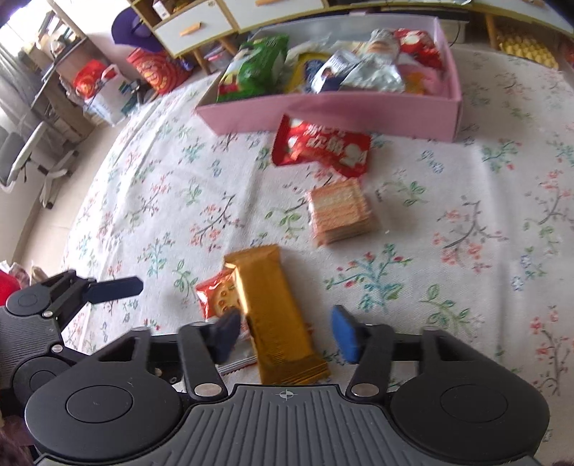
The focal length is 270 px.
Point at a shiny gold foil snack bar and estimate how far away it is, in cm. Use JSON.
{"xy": [277, 323], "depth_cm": 13.9}
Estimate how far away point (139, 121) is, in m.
0.41
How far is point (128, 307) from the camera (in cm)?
23.2
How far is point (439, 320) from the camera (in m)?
0.14
